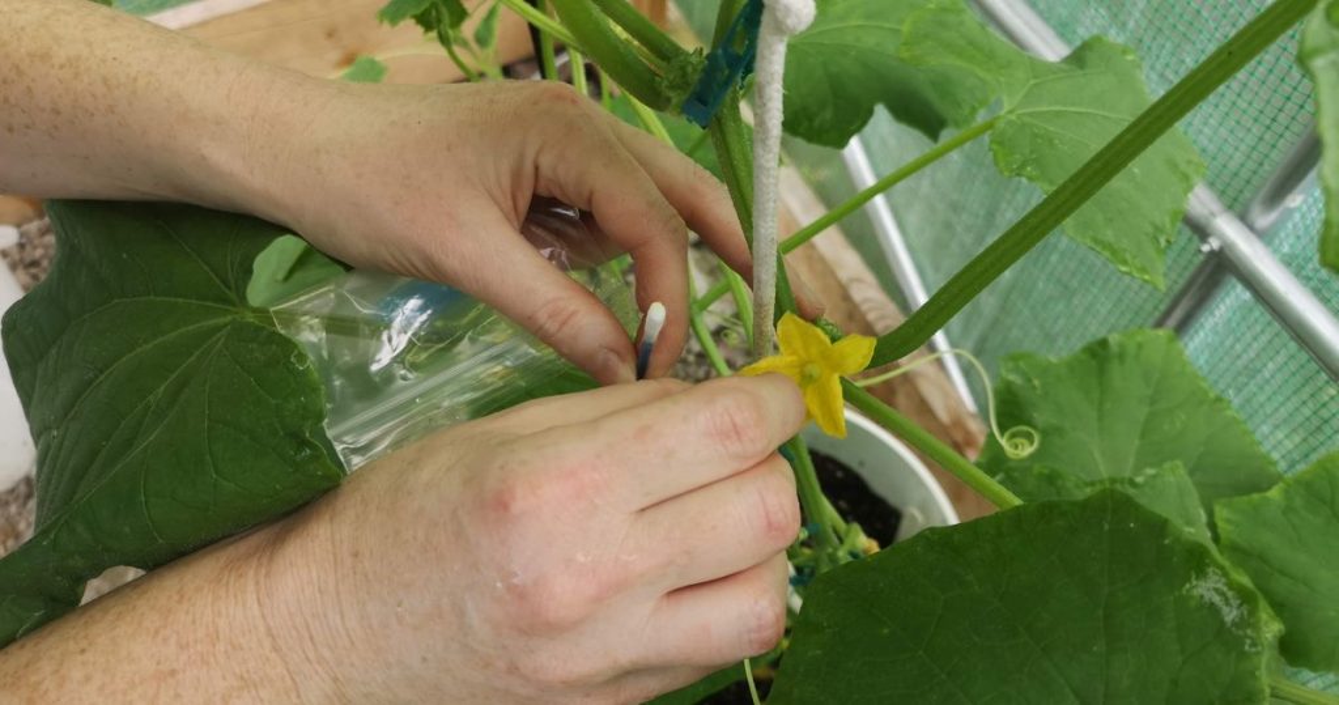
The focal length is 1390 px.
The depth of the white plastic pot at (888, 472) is 66.0 centimetres.
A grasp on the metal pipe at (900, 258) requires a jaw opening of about 1.5 centimetres.
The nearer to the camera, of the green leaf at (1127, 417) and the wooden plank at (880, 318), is the green leaf.
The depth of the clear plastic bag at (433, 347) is 50.6 centimetres.
